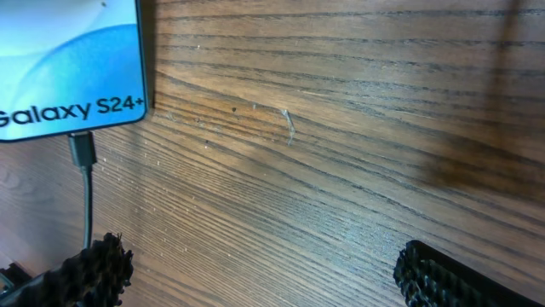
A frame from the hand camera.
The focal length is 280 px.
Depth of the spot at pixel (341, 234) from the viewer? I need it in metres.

around 0.14m

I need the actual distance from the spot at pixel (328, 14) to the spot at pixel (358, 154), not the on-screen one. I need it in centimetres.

around 6cm

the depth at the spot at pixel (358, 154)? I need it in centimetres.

around 12cm

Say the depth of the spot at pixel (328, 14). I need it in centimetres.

around 11cm

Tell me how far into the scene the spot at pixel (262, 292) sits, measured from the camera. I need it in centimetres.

around 18cm

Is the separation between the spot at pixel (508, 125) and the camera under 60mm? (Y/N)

N

